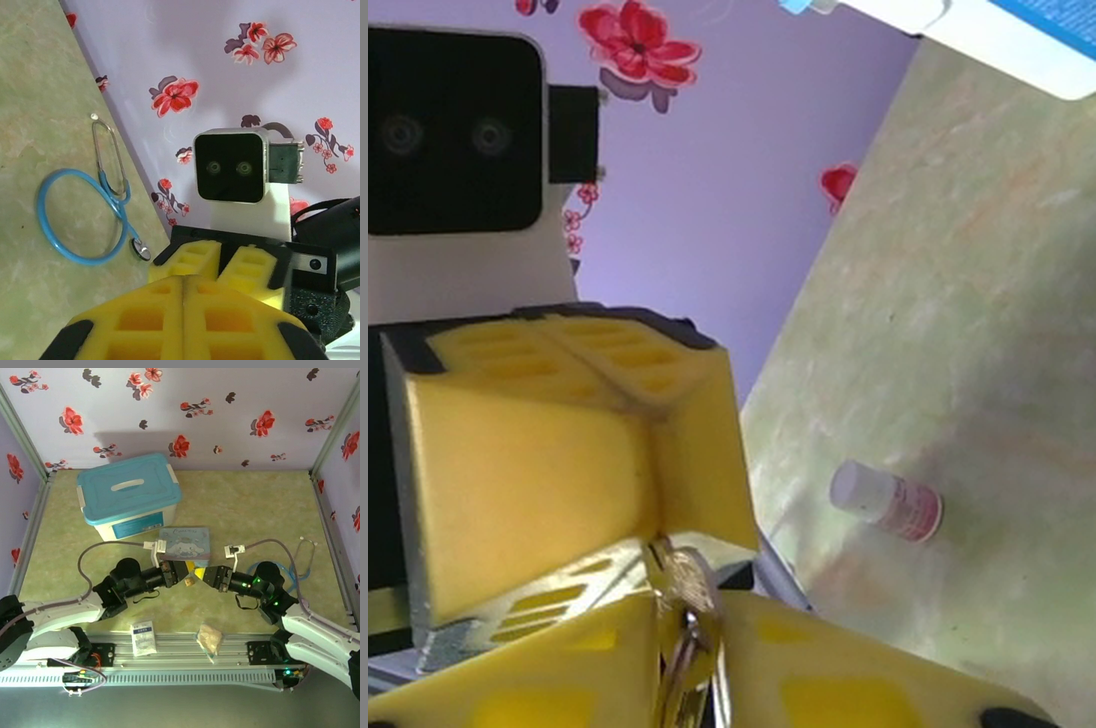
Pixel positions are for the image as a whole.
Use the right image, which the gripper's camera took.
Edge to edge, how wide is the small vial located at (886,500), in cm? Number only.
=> 3
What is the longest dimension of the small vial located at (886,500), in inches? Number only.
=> 2
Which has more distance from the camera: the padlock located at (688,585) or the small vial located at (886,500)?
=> small vial
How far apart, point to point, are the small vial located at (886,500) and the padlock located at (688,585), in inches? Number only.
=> 13
